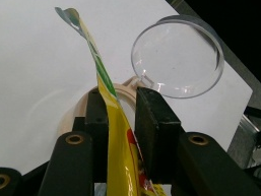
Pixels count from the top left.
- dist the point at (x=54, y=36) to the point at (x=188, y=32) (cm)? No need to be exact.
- Best guess: 20 cm.
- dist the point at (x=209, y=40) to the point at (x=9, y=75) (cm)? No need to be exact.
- Best guess: 23 cm.
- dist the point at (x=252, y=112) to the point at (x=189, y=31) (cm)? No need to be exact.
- Best guess: 146 cm.
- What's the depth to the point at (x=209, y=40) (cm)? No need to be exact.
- Somewhere near 18 cm.
